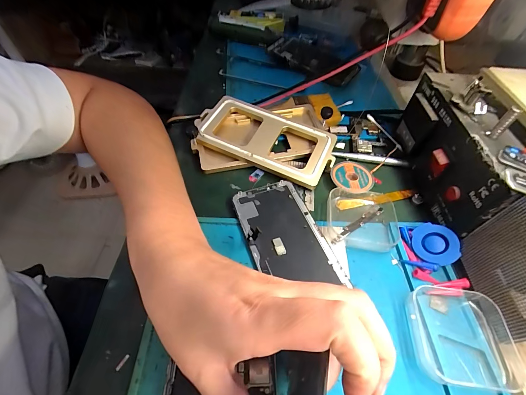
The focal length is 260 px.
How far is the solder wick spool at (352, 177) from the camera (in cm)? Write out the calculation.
Edges: (332, 167), (372, 186)
Real span: about 4.9 cm
Span in pixels = sqrt((372 - 332)^2 + (186 - 167)^2) = 44 px
Distance from the camera = focal length * real span / span in pixels = 260 * 4.9 / 44 = 29.0 cm
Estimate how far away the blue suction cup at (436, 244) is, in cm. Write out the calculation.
Edges: (411, 244), (460, 244)
Real span: about 4.3 cm
Span in pixels = 460 - 411 = 49 px
Distance from the camera = focal length * real span / span in pixels = 260 * 4.3 / 49 = 22.8 cm
